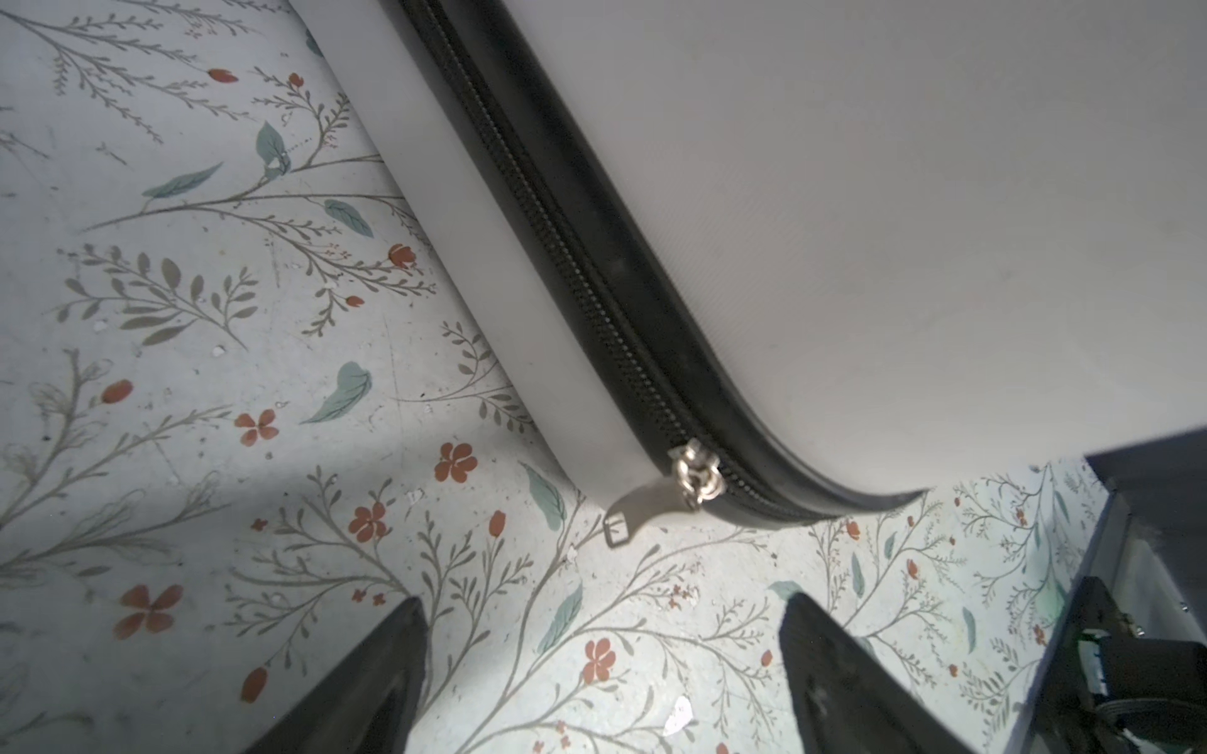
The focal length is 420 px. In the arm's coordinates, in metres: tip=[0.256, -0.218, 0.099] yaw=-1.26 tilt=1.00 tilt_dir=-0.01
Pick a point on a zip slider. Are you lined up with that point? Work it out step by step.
Zip slider: pixel (693, 482)
Where the gripper would land if it went straight down: (501, 615)
Error right in the image ≈ 0.017 m
Error up in the image ≈ 0.027 m
Image right, in the arm's axes = (cos(yaw), sin(yaw)) = (cos(-1.26), sin(-1.26)) = (0.306, -0.952)
Image up, in the arm's axes = (-sin(yaw), cos(yaw)) = (0.952, 0.306)
Move = error right × image right + error up × image up = 0.017 × (0.306, -0.952) + 0.027 × (0.952, 0.306) = (0.031, -0.008) m
Target = tip + move = (0.256, -0.218) + (0.031, -0.008) = (0.287, -0.226) m
Distance to move = √(0.031² + (-0.008)²) = 0.032 m
Lined up (within 0.02 m)? 0.032 ≥ 0.02, so no
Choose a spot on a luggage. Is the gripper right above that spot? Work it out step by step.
Luggage: pixel (903, 168)
Where the gripper would land if it went straight down: (501, 615)
Error right in the image ≈ 0.009 m
Error up in the image ≈ 0.053 m
Image right, in the arm's axes = (cos(yaw), sin(yaw)) = (cos(-1.26), sin(-1.26)) = (0.306, -0.952)
Image up, in the arm's axes = (-sin(yaw), cos(yaw)) = (0.952, 0.306)
Move = error right × image right + error up × image up = 0.009 × (0.306, -0.952) + 0.053 × (0.952, 0.306) = (0.053, 0.008) m
Target = tip + move = (0.256, -0.218) + (0.053, 0.008) = (0.309, -0.210) m
Distance to move = √(0.053² + 0.008²) = 0.054 m
Lined up (within 0.02 m)? 0.054 ≥ 0.02, so no
